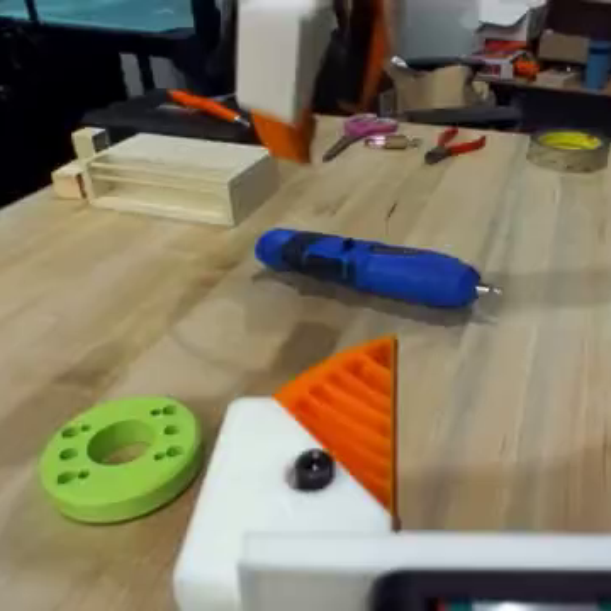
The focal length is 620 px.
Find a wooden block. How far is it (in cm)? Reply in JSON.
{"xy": [172, 175], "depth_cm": 66.1}
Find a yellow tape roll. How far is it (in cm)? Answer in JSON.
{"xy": [569, 150], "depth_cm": 79.4}
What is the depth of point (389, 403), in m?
0.166
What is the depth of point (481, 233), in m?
0.648
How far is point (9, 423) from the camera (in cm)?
40.2
